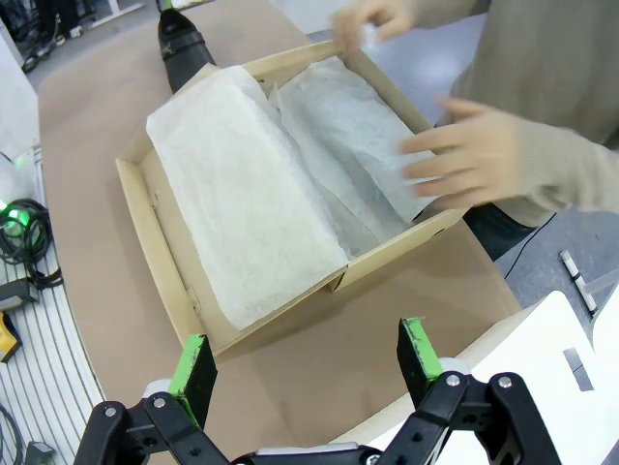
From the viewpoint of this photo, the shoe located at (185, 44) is 25.1 in away.
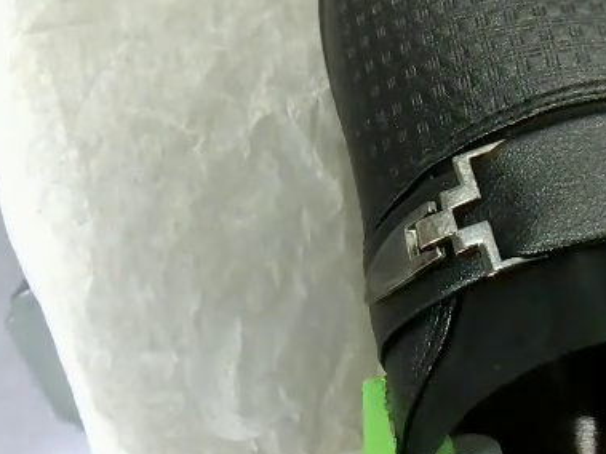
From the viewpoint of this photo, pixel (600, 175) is 3.7 in away.
